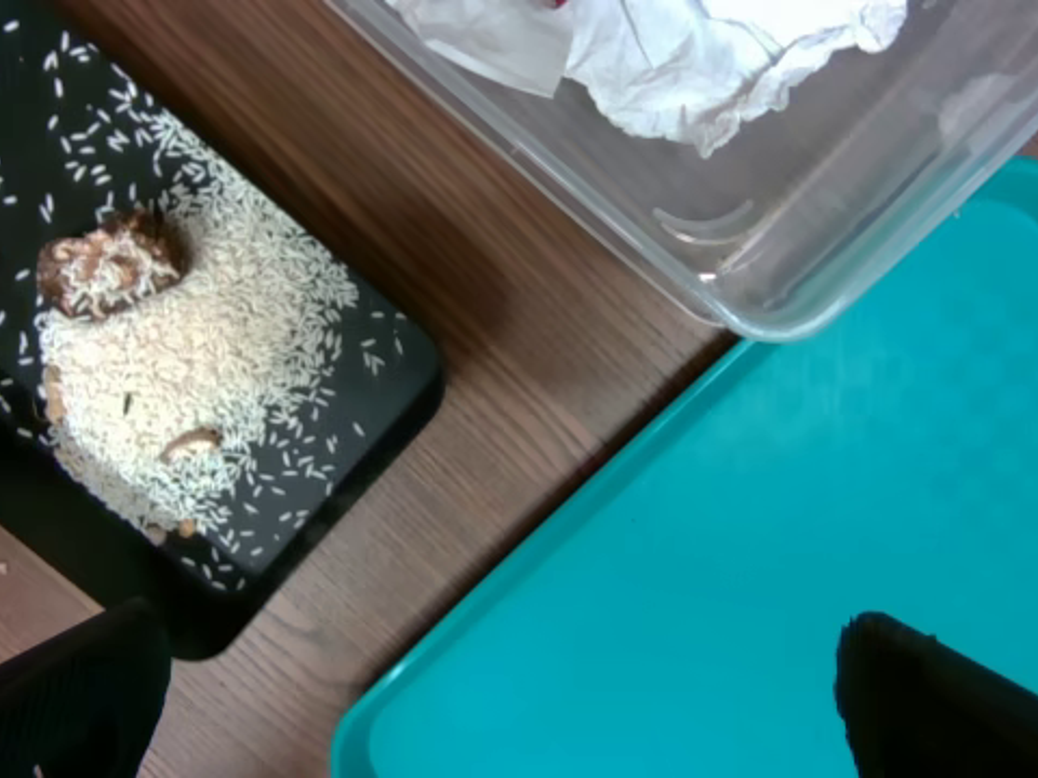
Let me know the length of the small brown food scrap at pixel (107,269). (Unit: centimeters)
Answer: 6.2 centimeters
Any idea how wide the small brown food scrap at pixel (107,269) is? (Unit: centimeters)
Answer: 3.1 centimeters
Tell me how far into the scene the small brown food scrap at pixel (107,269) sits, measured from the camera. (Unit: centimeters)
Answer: 28.4 centimeters
